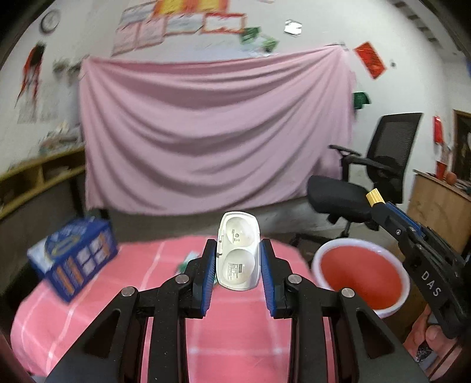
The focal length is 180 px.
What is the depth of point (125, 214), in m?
1.129
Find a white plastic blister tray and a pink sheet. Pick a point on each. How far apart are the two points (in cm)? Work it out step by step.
White plastic blister tray: at (238, 250), depth ≈ 10.0 cm
Pink sheet: at (212, 133), depth ≈ 95.3 cm
Gap across the image ≈ 41.9 cm
Depth gap = 95.3 - 10.0 = 85.3 cm
Straight-line distance = √(gap across the image² + depth gap²) = √(41.9² + 85.3²) = 95.0 cm
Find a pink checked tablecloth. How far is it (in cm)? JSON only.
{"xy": [230, 330], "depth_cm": 19.0}
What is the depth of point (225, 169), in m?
1.041
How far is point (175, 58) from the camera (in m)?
0.810
